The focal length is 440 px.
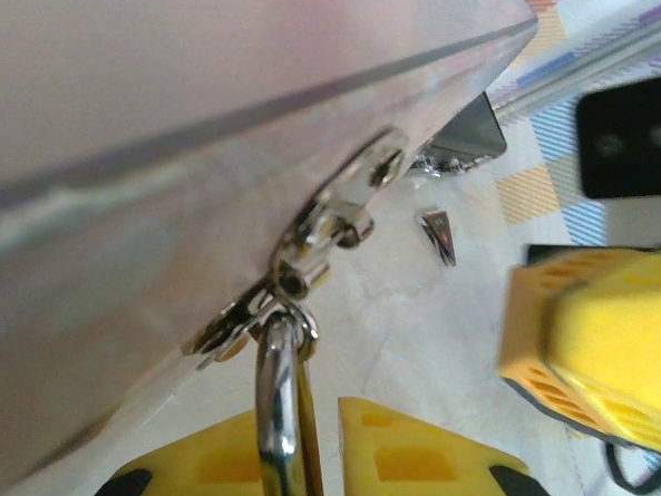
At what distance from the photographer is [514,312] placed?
123 mm

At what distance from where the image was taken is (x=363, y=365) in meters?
0.29

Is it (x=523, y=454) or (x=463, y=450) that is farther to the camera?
(x=523, y=454)

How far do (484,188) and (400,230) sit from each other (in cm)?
33.6

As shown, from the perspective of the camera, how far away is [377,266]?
343 millimetres

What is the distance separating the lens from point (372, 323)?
12.32 inches

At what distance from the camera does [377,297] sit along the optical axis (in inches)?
12.93

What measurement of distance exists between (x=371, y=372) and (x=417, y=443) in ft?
0.75

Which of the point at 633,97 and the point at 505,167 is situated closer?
the point at 633,97

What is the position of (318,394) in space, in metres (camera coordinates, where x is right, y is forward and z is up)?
(-0.007, 0.245, -0.082)

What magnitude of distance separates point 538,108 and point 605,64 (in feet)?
0.36

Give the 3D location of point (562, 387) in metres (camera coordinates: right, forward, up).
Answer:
(0.059, 0.113, -0.036)

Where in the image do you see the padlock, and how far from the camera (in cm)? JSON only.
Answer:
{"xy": [279, 398], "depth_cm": 6.3}

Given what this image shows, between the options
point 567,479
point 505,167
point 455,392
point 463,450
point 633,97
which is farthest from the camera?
point 505,167

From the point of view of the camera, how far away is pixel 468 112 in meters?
0.44

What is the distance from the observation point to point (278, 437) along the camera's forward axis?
64 millimetres

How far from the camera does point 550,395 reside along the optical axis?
126 millimetres

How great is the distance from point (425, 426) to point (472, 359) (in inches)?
15.29
